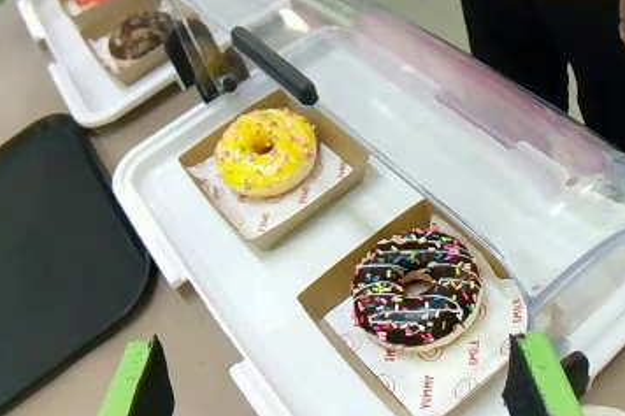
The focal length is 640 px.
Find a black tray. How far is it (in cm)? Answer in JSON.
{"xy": [32, 260], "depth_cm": 57.9}
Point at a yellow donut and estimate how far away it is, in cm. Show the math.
Location: (265, 150)
Opposite edges: (217, 161), (316, 144)
Apparent size = √((316 - 217)² + (161 - 144)²) = 100 px
Actual size ≈ 9.1 cm
Distance from the camera = focal length × actual size / apparent size = 640 × 9.1 / 100 = 58.2 cm
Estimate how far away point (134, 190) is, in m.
0.59
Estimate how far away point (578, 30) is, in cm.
85.7
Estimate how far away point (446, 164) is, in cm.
40.2
